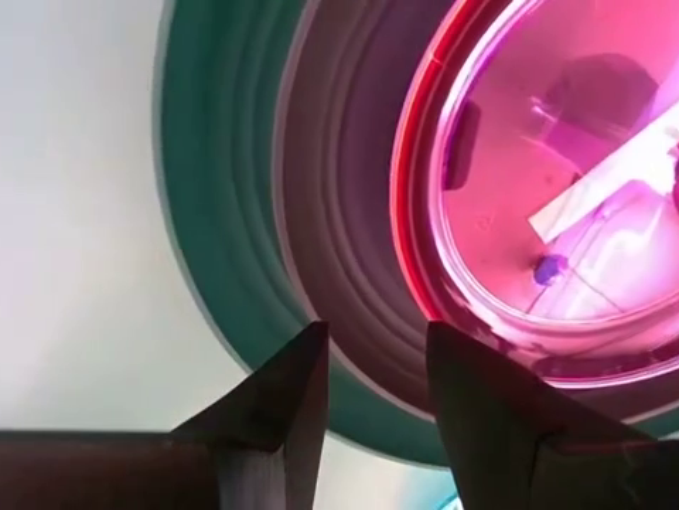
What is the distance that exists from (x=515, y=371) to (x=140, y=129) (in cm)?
12.9

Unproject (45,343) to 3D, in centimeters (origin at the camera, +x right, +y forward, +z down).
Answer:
(-11.4, 17.5, 3.4)

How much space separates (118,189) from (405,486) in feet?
0.66

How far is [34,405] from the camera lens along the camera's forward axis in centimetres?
18.7

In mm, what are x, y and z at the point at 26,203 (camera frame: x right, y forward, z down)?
(-105, 150, -17)

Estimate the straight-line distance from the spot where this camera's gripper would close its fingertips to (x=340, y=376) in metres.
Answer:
0.05

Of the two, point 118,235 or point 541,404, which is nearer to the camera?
point 541,404

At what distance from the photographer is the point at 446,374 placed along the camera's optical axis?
90mm

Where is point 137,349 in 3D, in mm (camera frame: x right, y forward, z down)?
(-80, 180, 37)

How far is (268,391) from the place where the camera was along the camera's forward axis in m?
0.07

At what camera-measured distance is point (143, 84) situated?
0.14m

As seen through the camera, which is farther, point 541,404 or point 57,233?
point 57,233

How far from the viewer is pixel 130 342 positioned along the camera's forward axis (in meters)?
0.18

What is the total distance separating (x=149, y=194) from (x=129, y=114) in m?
0.03

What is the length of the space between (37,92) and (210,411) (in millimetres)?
125

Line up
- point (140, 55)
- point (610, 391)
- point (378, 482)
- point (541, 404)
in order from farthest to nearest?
point (378, 482) → point (610, 391) → point (140, 55) → point (541, 404)

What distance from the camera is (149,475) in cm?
3.5

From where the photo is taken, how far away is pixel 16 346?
17.4 cm

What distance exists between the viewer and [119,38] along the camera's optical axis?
0.13 meters

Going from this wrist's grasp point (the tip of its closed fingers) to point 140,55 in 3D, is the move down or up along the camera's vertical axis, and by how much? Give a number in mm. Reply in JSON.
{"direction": "up", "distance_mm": 79}

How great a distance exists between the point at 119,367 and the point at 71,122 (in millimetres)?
96

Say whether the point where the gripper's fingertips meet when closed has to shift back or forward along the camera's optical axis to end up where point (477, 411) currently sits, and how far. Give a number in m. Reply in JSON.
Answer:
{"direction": "back", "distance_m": 0.033}

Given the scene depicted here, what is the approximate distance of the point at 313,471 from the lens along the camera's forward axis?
0.08 meters

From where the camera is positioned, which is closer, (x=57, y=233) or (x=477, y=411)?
(x=477, y=411)

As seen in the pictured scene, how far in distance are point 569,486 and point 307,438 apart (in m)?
0.04

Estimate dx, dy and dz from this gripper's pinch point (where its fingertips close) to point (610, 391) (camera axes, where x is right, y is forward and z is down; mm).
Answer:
(90, 57, 30)

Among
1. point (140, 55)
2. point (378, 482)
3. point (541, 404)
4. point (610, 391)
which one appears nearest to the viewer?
point (541, 404)
